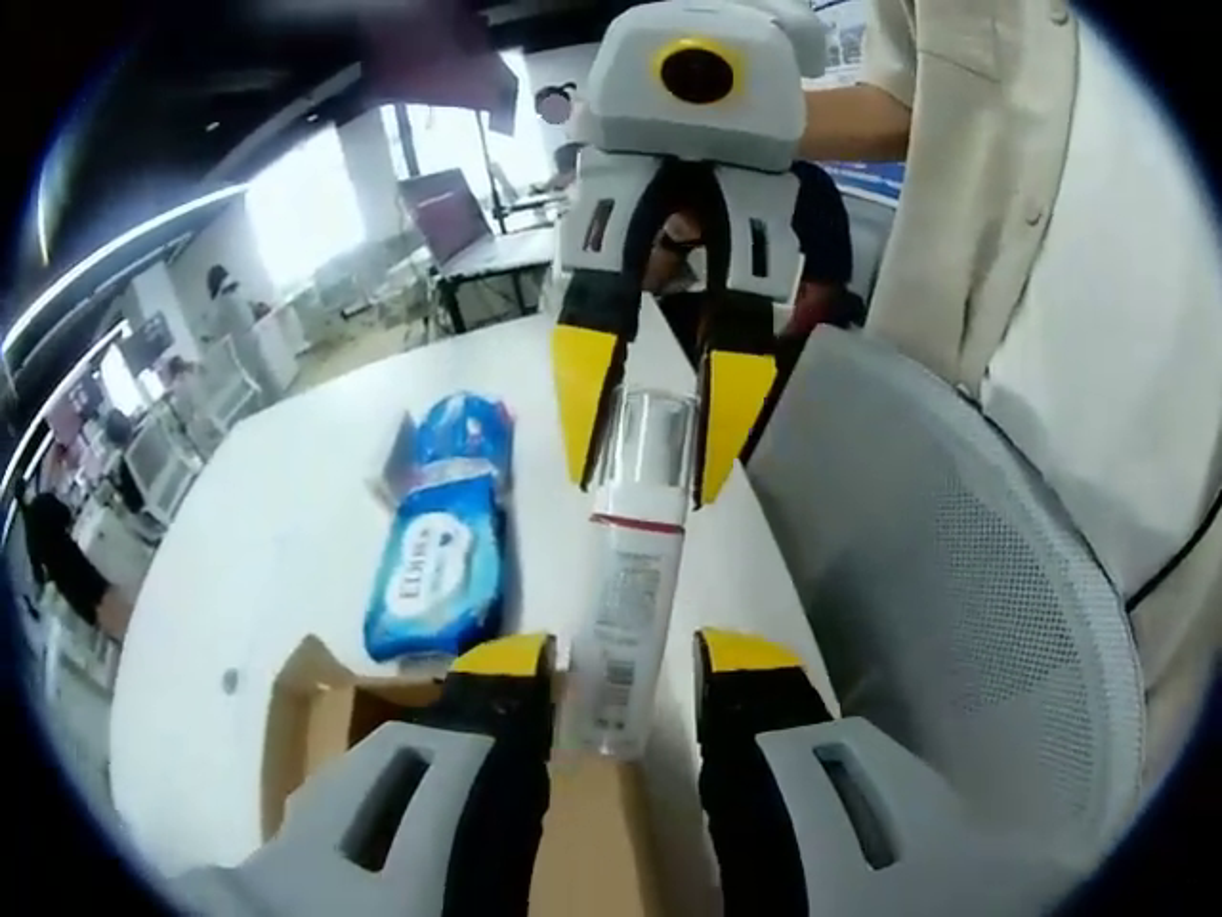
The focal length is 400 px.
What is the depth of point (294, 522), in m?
0.41
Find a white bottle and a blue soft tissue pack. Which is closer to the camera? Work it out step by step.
White bottle: at (642, 495), depth: about 10.9 cm
Blue soft tissue pack: at (440, 583), depth: about 27.9 cm
Depths: 10.9 < 27.9
Closer to the camera: white bottle
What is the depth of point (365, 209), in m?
3.28
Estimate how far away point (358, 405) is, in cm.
60.9
